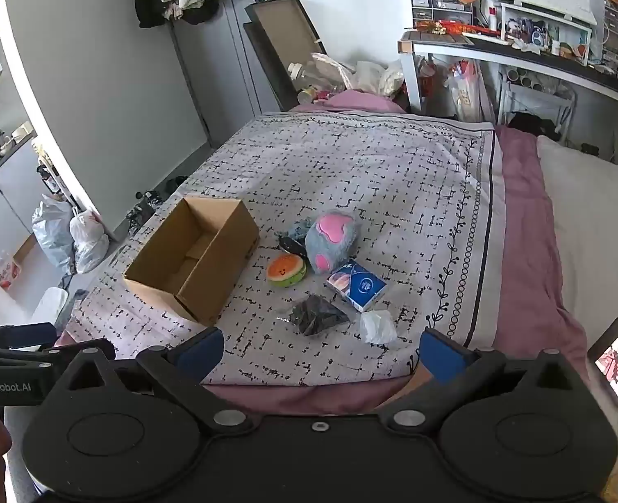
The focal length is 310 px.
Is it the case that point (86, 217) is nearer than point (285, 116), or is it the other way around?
point (285, 116)

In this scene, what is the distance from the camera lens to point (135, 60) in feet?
4.086

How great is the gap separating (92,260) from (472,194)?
5.607ft

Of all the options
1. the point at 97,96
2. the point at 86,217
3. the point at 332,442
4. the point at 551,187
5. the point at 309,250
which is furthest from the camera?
the point at 86,217

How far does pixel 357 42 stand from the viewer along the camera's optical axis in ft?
3.612

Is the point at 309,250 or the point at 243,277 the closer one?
the point at 309,250

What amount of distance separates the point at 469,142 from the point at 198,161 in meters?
1.690

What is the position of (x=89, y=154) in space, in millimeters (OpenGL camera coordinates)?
(-1125, 493, -1206)

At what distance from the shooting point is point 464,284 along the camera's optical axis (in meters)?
0.413

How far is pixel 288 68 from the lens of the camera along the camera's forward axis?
1.003m

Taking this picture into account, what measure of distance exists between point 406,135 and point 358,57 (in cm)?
72.7

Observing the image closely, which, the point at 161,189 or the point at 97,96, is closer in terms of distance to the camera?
the point at 97,96

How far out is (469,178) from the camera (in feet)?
1.854

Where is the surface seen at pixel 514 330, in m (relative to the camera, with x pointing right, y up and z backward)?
(0.273, -0.104, -0.330)

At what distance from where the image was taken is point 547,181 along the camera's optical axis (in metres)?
0.516

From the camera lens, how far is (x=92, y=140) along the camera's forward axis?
1.200 m

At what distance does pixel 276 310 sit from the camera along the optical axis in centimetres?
44.5

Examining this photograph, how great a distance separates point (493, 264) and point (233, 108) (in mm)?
1707

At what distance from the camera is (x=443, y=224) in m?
0.490

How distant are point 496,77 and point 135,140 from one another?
1809mm

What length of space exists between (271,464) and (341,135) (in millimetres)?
813

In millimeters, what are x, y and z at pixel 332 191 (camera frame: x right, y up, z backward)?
(46, 119, -603)

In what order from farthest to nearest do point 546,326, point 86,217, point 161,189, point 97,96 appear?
point 161,189 > point 86,217 > point 97,96 > point 546,326
